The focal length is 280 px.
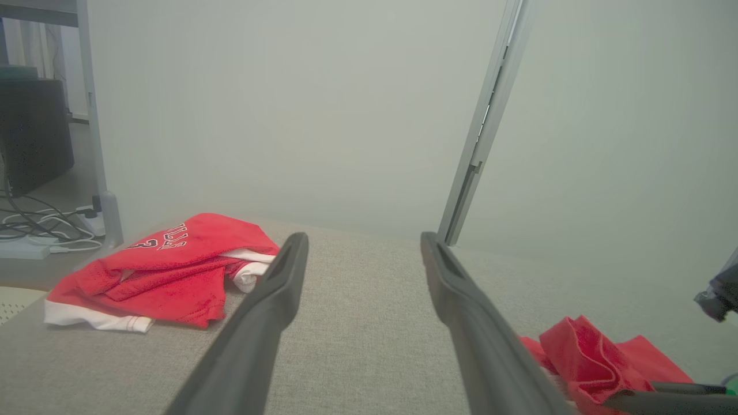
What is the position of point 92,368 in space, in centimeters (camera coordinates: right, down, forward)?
(-21.5, 12.9, 21.0)

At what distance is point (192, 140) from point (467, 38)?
29.25 inches

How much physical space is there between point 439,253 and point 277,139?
734mm

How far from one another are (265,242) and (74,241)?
1.028 meters

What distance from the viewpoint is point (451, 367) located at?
26.8 centimetres

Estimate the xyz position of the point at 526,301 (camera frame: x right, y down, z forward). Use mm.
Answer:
(219, 138, 394)

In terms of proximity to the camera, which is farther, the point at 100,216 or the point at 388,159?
the point at 100,216

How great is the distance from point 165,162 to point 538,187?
103.8 cm

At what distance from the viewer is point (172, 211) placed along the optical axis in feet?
2.639

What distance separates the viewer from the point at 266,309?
7.3 centimetres

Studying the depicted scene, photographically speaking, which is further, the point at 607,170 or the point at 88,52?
the point at 607,170

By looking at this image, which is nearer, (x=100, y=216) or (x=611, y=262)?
(x=611, y=262)

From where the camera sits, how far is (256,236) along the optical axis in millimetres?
359

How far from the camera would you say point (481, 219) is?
0.859m

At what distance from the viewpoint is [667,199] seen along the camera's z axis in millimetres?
803

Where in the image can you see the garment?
[583,357]

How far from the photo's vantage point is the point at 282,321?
8.0 cm

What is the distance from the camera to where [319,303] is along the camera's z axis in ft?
1.039
